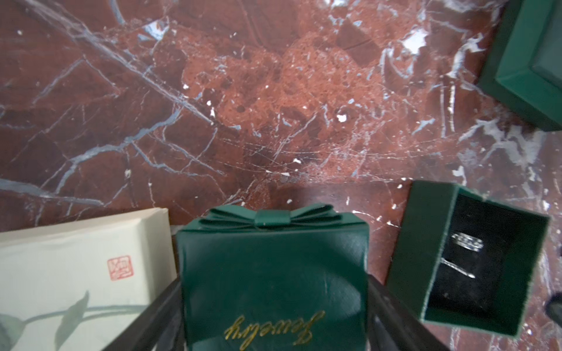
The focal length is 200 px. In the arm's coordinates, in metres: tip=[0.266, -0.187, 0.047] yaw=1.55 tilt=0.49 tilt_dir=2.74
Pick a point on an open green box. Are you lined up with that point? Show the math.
Open green box: at (422, 243)
Spot straight below the gripper: (279, 286)
Error right in the picture ≈ 0.101 m
Error up in the picture ≈ 0.007 m
Picture right, in the arm's axes = (cos(yaw), sin(yaw)) = (cos(1.55), sin(1.55)) = (0.021, 1.000)
Picture up, in the arm's axes = (-sin(yaw), cos(yaw)) = (-1.000, 0.021)
Move = error right · picture right + error up · picture up = 0.101 · (0.021, 1.000) + 0.007 · (-1.000, 0.021) = (-0.005, 0.101) m
Goal = tip + move = (0.266, -0.187) + (-0.005, 0.101) = (0.261, -0.086) m
Length of the move = √((-0.005)² + 0.101²) = 0.101 m
Lined up (within 0.02 m)? 0.101 ≥ 0.02, so no
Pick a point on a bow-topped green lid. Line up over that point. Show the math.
Bow-topped green lid: at (273, 258)
Spot straight below the gripper: (279, 286)
Error right in the picture ≈ -0.005 m
Error up in the picture ≈ 0.020 m
Picture right, in the arm's axes = (cos(yaw), sin(yaw)) = (cos(1.55), sin(1.55)) = (0.021, 1.000)
Picture up, in the arm's axes = (-sin(yaw), cos(yaw)) = (-1.000, 0.021)
Move = error right · picture right + error up · picture up = -0.005 · (0.021, 1.000) + 0.020 · (-1.000, 0.021) = (-0.020, -0.005) m
Goal = tip + move = (0.266, -0.187) + (-0.020, -0.005) = (0.246, -0.192) m
Length of the move = √((-0.020)² + (-0.005)²) = 0.021 m
Lined up before the move (within 0.02 m)? 0.021 ≥ 0.02, so no
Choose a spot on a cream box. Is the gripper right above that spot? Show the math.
Cream box: at (76, 267)
Spot straight below the gripper: (279, 286)
Error right in the picture ≈ -0.084 m
Error up in the picture ≈ 0.016 m
Picture right, in the arm's axes = (cos(yaw), sin(yaw)) = (cos(1.55), sin(1.55)) = (0.021, 1.000)
Picture up, in the arm's axes = (-sin(yaw), cos(yaw)) = (-1.000, 0.021)
Move = error right · picture right + error up · picture up = -0.084 · (0.021, 1.000) + 0.016 · (-1.000, 0.021) = (-0.018, -0.084) m
Goal = tip + move = (0.266, -0.187) + (-0.018, -0.084) = (0.248, -0.271) m
Length of the move = √((-0.018)² + (-0.084)²) = 0.086 m
Lined up (within 0.02 m)? 0.086 ≥ 0.02, so no
